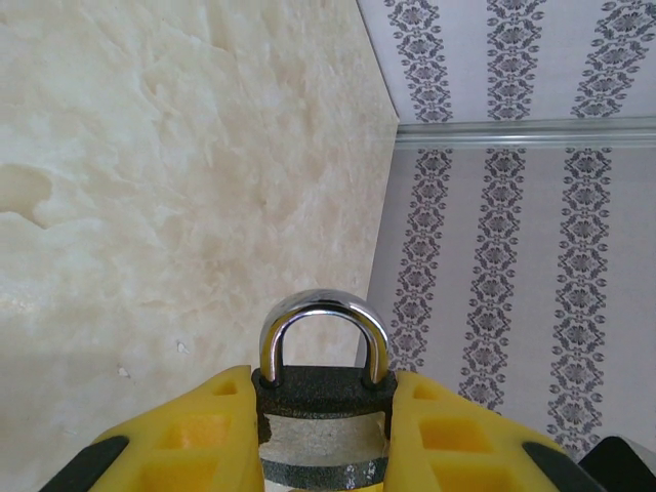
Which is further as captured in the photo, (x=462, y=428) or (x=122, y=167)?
(x=122, y=167)

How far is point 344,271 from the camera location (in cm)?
60.8

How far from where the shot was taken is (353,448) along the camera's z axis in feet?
0.286

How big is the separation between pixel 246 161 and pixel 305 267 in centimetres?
16.9

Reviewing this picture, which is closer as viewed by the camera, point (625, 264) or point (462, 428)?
point (462, 428)

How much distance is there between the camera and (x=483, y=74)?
2.132 feet

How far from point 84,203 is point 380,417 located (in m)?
0.210

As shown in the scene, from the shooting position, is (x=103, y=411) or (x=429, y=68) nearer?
(x=103, y=411)

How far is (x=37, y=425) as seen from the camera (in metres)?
0.211

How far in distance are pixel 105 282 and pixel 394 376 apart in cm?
20.9

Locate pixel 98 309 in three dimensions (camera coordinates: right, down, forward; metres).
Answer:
(-0.132, 0.035, 0.237)

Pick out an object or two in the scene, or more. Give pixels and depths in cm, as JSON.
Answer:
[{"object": "small dark-grey padlock", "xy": [323, 393], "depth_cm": 8.6}]

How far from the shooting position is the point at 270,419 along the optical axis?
0.084m

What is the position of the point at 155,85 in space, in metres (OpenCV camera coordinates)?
(-0.108, -0.106, 0.260)

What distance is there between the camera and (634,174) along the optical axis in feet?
2.202

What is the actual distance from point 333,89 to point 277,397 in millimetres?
488

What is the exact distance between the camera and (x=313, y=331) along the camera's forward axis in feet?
1.718

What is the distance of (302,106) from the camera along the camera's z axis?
441 millimetres
